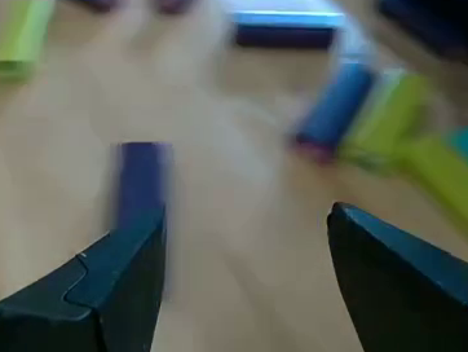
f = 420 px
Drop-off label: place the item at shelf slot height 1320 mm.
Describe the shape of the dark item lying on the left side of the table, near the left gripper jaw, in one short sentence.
It is a long, narrow rectangle.
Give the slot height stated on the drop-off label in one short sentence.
The stated slot height is 1320 mm.
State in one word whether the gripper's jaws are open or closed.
Open
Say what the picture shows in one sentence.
A blurry view past two dark gripper jaws shows a light wooden-looking surface with dark purple, blue and yellow-green items scattered on it.
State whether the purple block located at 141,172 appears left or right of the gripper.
Left.
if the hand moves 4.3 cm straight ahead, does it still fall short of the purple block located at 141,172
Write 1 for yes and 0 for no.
1
